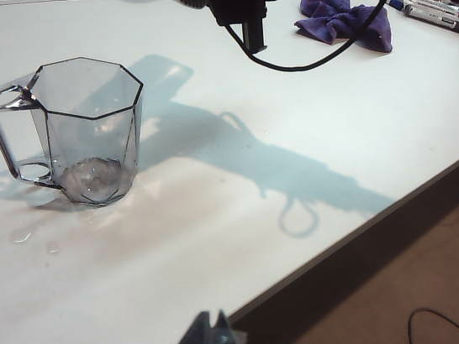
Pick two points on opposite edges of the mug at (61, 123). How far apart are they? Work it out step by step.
Actual size ≈ 10.4 cm
Endpoints: (57, 188), (66, 61)
Size in the image = √((66 - 57)² + (188 - 61)²) = 127 px
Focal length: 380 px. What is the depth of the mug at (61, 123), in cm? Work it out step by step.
Depth = focal length · actual size / size in the image = 380 · 10.4 / 127 = 31.1 cm
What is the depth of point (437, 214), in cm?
148.2
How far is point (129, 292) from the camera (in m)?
0.288
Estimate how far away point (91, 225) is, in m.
0.322
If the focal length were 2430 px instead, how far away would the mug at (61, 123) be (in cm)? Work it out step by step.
Depth = focal length · actual size / size in the image = 2430 · 10.4 / 127 = 199.0 cm
